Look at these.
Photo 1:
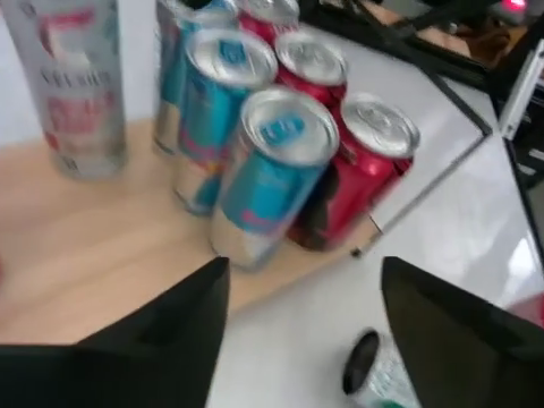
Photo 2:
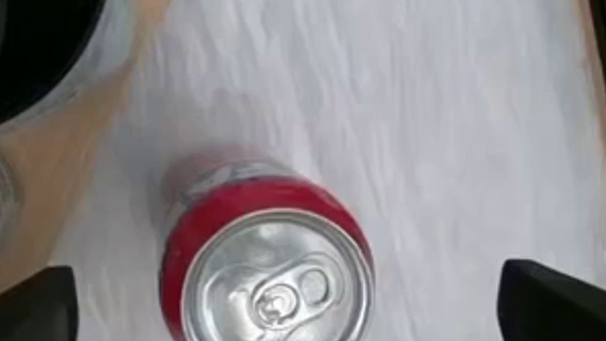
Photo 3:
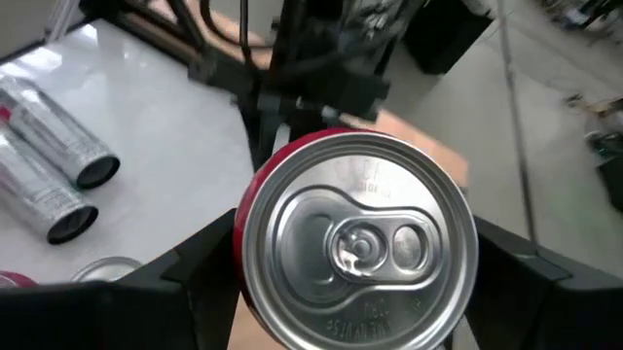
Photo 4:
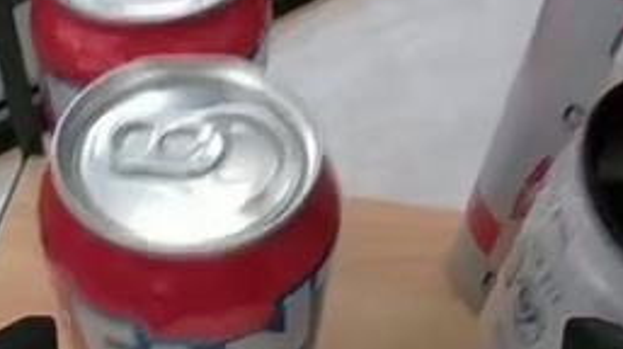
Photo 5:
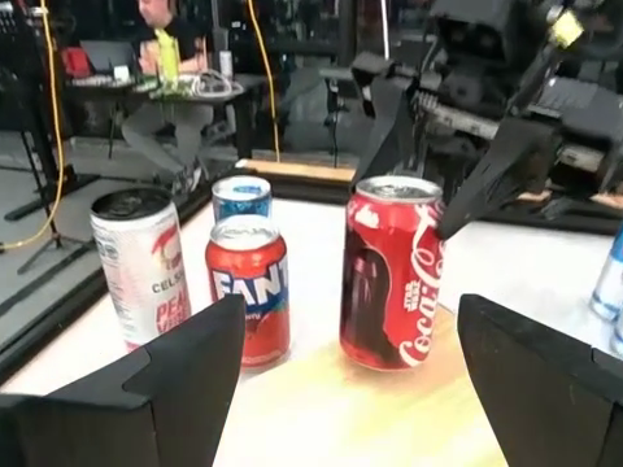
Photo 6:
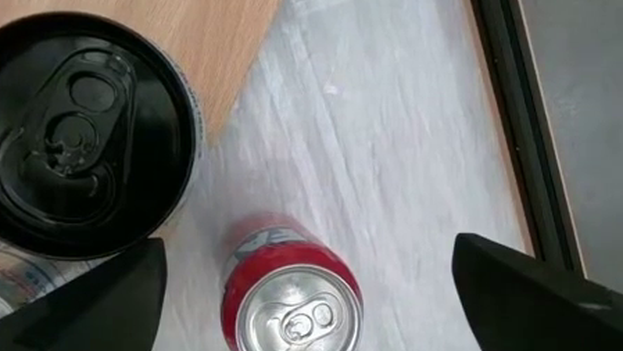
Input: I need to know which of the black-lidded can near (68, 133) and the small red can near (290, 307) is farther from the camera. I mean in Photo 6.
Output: The small red can.
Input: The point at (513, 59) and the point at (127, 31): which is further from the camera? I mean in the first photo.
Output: The point at (513, 59).
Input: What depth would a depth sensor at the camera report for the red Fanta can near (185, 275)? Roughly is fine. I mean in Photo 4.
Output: 143 mm.
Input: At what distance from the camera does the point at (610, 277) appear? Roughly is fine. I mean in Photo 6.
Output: 1376 mm.
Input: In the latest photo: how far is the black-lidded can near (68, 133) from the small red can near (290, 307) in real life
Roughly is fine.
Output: 122 mm.
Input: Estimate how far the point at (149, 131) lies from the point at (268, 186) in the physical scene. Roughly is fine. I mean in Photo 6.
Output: 207 mm.
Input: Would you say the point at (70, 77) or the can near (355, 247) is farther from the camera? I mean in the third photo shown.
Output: The point at (70, 77).
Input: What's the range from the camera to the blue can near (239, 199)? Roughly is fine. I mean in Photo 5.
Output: 362 mm.
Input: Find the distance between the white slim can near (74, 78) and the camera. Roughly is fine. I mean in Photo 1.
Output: 208 mm.
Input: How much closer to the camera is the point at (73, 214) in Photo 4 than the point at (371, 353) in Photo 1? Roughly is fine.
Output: 134 mm.
